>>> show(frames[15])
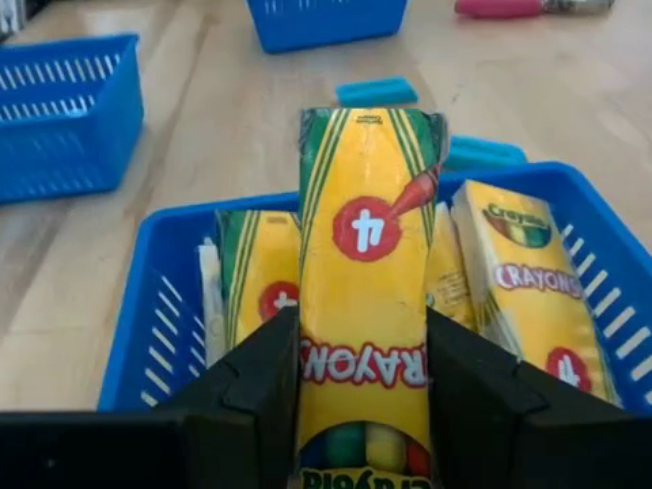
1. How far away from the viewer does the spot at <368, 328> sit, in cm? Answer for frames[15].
8.5
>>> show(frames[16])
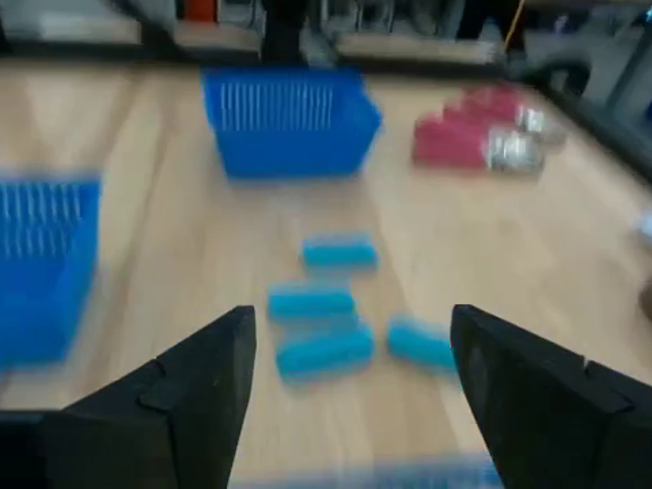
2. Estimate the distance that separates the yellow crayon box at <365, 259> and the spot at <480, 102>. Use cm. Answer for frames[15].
26.4
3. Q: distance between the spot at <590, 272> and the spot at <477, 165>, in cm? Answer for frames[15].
11.6
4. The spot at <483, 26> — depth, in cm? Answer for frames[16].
242.5
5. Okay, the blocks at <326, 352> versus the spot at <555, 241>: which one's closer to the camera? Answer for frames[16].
blocks at <326, 352>
